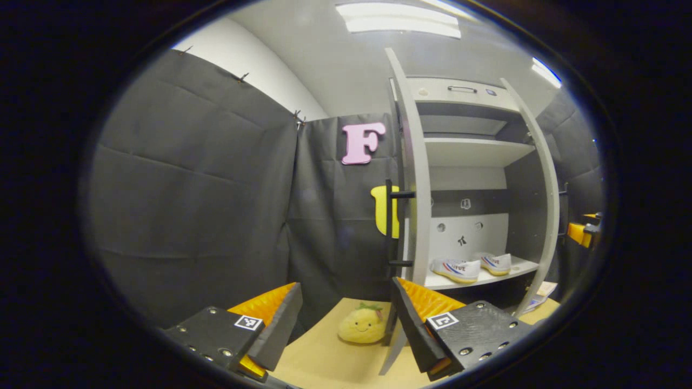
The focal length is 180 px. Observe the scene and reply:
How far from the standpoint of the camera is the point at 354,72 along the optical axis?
1995 millimetres

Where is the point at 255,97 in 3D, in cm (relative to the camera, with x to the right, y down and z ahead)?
(-60.3, -76.4, 88.1)

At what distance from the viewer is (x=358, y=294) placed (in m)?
0.986

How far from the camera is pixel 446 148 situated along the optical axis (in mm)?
483

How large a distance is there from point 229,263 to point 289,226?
0.534 meters

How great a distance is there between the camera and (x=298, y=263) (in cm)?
106.8

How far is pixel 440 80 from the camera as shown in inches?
17.19

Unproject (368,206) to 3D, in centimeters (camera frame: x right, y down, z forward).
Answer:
(14.5, 7.1, 104.9)

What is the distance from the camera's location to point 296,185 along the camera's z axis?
3.931 ft

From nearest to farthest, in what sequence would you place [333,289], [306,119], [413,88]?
[413,88] < [333,289] < [306,119]

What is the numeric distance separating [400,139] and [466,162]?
371 mm

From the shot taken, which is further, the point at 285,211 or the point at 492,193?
the point at 285,211

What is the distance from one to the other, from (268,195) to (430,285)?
98.6cm

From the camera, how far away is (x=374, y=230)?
100.5cm

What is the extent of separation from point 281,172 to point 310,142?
1.181ft

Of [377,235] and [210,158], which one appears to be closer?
[210,158]

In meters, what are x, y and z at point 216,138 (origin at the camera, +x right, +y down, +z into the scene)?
(-0.649, -0.336, 0.652)

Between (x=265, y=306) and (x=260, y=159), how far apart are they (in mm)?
1038

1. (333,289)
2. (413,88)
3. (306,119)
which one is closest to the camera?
(413,88)

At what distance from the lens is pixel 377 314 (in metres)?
0.530

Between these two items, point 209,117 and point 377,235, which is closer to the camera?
point 209,117

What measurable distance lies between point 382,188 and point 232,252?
94.4 centimetres

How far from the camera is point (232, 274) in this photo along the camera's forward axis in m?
0.656
